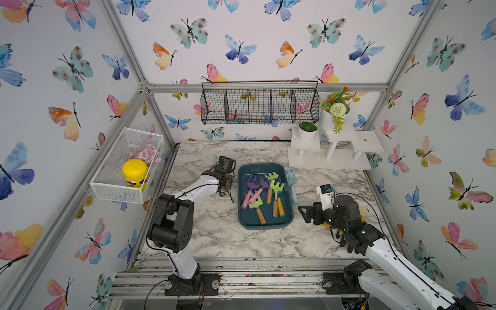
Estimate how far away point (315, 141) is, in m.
1.028
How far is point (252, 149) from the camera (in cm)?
121.2
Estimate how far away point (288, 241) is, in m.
0.864
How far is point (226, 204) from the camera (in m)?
0.976
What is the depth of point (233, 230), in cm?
89.2
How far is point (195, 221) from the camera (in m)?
0.919
